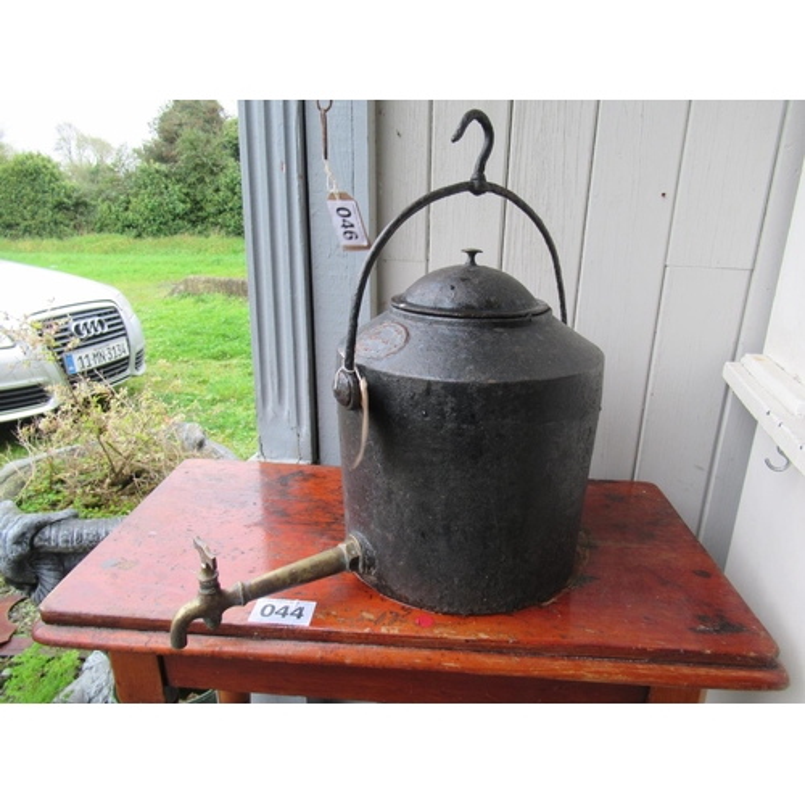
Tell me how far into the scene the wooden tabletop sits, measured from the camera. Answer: 81 cm, roughly.
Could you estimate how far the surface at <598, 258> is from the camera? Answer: I'd estimate 106 cm.
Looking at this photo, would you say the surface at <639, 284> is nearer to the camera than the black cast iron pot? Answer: No.
